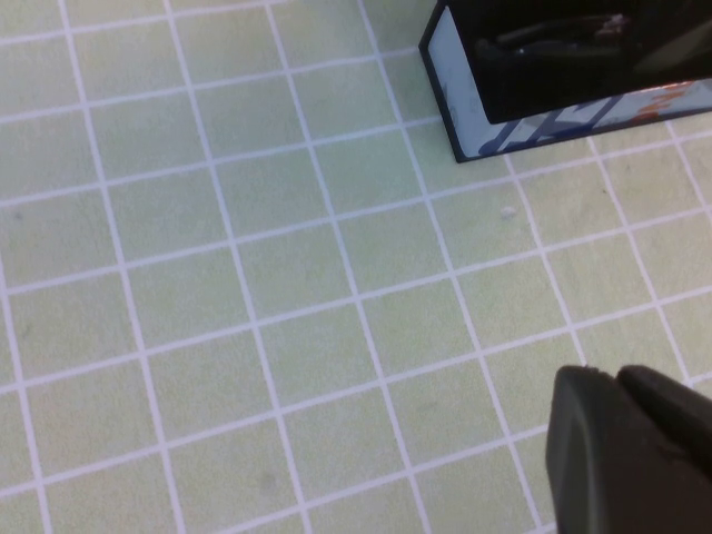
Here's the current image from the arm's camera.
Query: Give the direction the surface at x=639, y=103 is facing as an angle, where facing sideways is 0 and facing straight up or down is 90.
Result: Around 3°
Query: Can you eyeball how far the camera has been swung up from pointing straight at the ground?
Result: Around 19°
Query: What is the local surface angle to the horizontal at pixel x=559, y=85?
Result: Around 3°
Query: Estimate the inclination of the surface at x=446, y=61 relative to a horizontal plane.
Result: Around 86°
